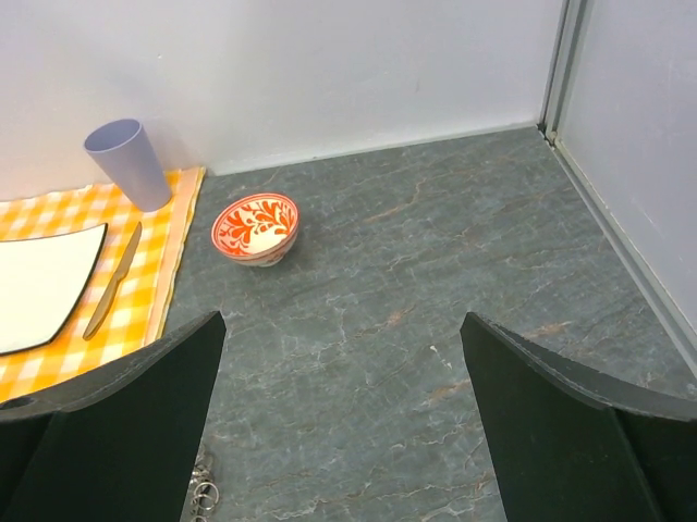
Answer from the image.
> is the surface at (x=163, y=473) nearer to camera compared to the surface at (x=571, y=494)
no
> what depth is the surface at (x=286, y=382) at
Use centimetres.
45.3 centimeters
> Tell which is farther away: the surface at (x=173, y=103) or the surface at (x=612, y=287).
the surface at (x=173, y=103)
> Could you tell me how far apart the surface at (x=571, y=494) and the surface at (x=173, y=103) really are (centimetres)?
72.6 centimeters
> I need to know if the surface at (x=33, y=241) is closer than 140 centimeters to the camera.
yes
